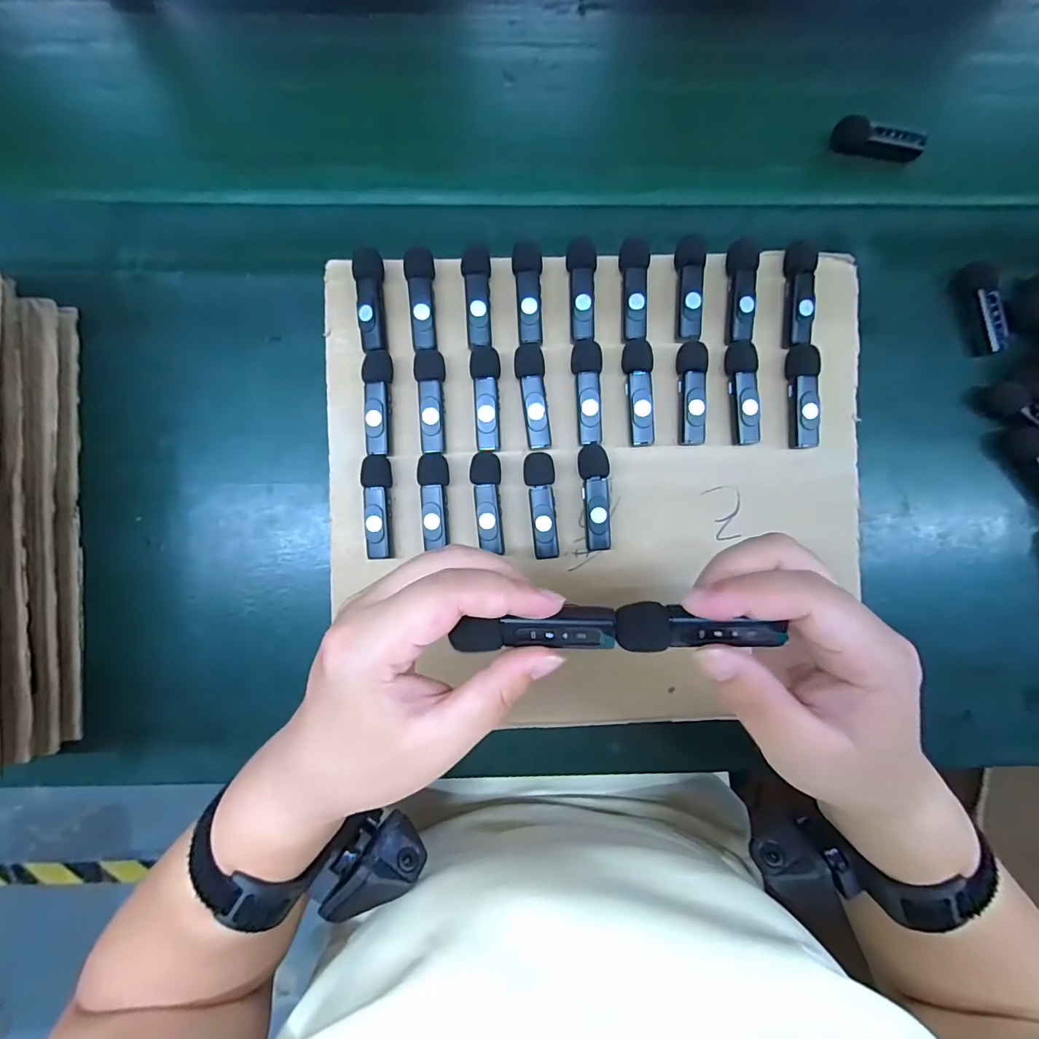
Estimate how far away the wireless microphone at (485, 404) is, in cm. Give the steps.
Opposite edges: (485, 346), (485, 450)
True size across the view ≈ 6.6 cm
Size in pixels = 450 - 346 = 104 px
Focal length ≈ 460 px
Depth = focal length · true size / size in pixels = 460 · 6.6 / 104 = 29.2 cm
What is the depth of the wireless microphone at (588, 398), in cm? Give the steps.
Opposite edges: (585, 340), (586, 445)
True size across the view ≈ 6.7 cm
Size in pixels = √((586 - 585)² + (445 - 340)²) = 105 px
Depth = focal length · true size / size in pixels = 460 · 6.7 / 105 = 29.4 cm
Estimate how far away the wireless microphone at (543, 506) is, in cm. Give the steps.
Opposite edges: (538, 452), (544, 559)
True size across the view ≈ 6.8 cm
Size in pixels = √((544 - 538)² + (559 - 452)²) = 107 px
Depth = focal length · true size / size in pixels = 460 · 6.8 / 107 = 29.2 cm
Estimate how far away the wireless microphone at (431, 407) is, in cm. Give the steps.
Opposite edges: (429, 349), (429, 452)
True size across the view ≈ 6.6 cm
Size in pixels = 452 - 349 = 103 px
Depth = focal length · true size / size in pixels = 460 · 6.6 / 103 = 29.5 cm
